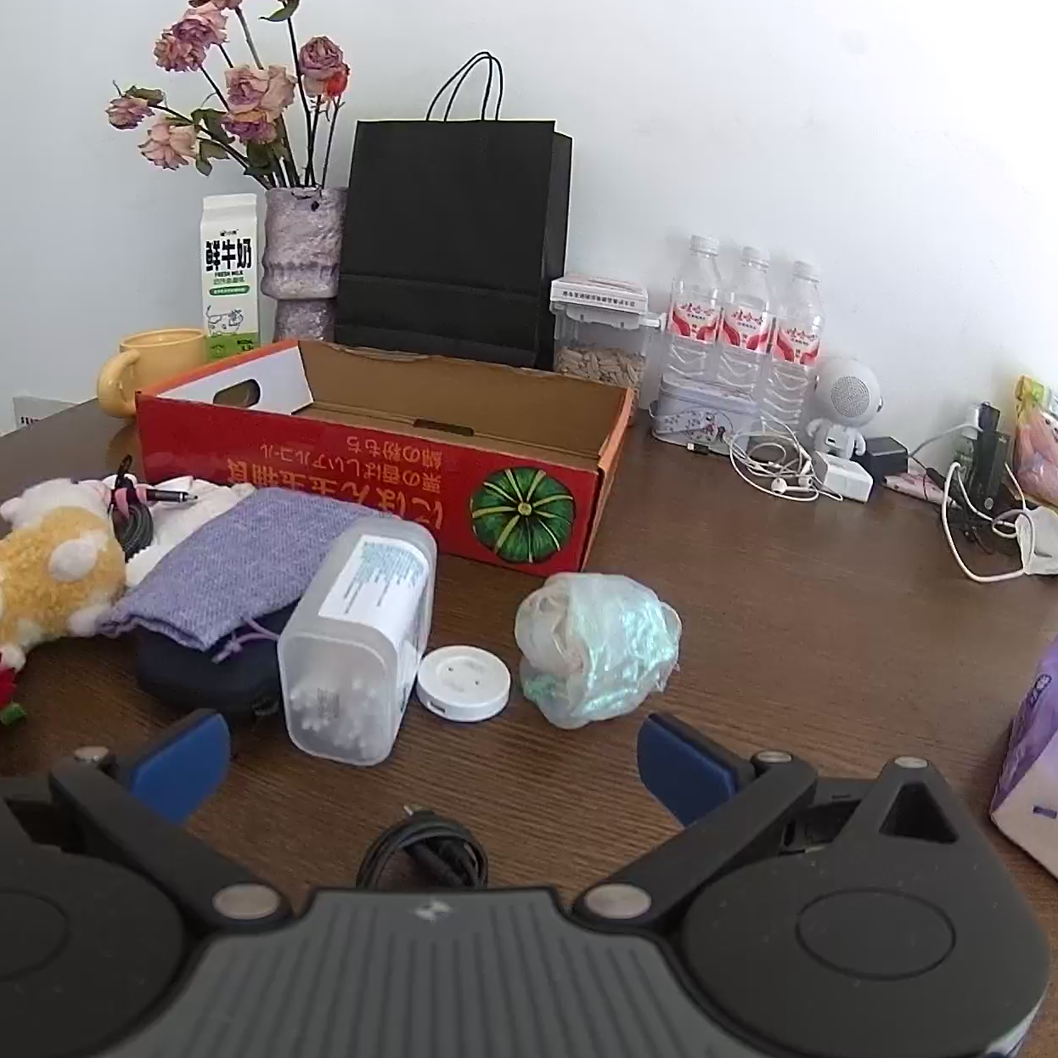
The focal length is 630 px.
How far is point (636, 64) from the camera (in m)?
0.54
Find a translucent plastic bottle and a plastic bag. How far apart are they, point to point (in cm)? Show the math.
Translucent plastic bottle: at (747, 320), depth ≈ 60.0 cm
Plastic bag: at (596, 638), depth ≈ 23.2 cm
Offset in the image plane ≈ 41.3 cm
Depth offset = 60.0 - 23.2 = 36.8 cm
Distance = sqrt(offset in the image plane^2 + depth offset^2) = sqrt(41.3^2 + 36.8^2) = 55.3 cm
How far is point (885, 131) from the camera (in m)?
0.46
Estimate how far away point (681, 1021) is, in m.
0.04
